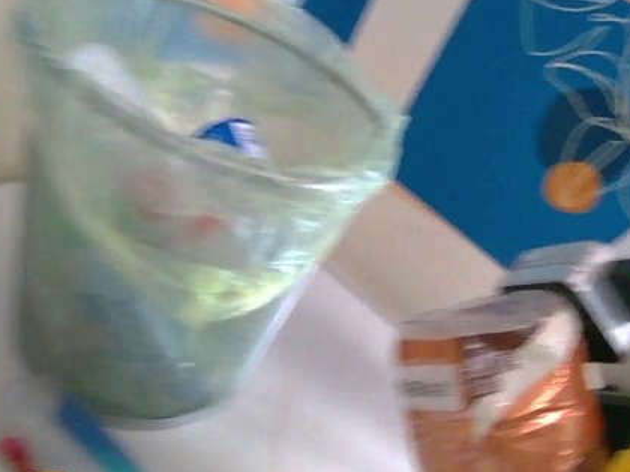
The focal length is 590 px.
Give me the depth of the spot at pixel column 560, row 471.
6.5 in
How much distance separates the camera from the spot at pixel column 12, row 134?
26.7 in
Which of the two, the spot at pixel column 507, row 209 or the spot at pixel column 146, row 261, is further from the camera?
the spot at pixel column 507, row 209
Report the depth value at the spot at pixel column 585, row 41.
24.5 in
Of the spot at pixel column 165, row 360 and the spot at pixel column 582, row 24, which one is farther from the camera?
the spot at pixel column 582, row 24
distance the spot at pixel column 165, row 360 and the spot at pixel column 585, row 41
20.9 in
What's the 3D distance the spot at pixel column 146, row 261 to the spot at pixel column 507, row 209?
19.0 in
